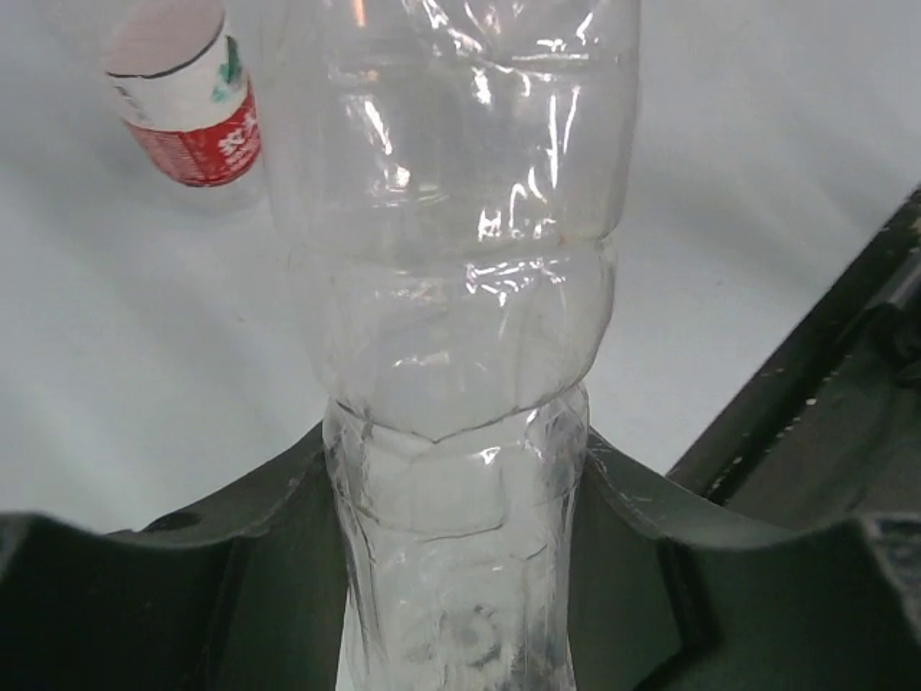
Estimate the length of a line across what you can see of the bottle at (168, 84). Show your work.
Real span: about 6.1 cm
Endpoints: (122, 119), (235, 36)
Apparent span = sqrt((235 - 122)^2 + (119 - 36)^2) = 140 px
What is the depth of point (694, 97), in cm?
39.8
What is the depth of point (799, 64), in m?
0.419
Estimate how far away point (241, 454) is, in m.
0.304
